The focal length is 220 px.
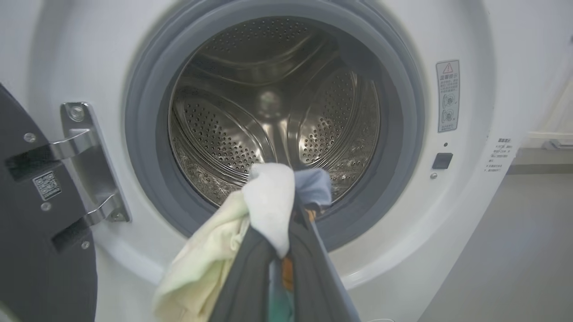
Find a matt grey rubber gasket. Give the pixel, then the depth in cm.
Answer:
(143,133), 19.9 cm

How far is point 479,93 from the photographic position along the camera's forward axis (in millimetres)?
227

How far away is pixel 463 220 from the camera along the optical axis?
298mm

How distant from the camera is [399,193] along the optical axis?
0.923 ft

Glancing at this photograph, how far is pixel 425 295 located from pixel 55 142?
1.771 ft

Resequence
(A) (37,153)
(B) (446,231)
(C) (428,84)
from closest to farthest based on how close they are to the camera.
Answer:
(A) (37,153)
(C) (428,84)
(B) (446,231)

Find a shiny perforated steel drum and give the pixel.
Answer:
[233,133]

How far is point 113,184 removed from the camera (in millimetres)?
213

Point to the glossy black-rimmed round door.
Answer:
(26, 250)

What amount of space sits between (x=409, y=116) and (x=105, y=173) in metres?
0.307

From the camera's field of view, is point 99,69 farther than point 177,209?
No

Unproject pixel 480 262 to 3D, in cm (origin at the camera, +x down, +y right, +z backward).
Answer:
(33.0, 61.3, -66.0)

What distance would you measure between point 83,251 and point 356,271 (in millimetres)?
334

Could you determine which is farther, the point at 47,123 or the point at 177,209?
the point at 177,209

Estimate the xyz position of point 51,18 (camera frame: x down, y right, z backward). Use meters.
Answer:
(-0.096, -0.162, -0.142)

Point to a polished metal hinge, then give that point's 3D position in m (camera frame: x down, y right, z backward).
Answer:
(90, 147), at (-0.008, -0.168, -0.187)

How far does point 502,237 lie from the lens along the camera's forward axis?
75.8cm

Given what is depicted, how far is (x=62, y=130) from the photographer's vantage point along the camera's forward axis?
179mm

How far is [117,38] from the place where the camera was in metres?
0.163

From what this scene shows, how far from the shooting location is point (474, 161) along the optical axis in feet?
0.847

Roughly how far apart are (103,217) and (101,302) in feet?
0.521
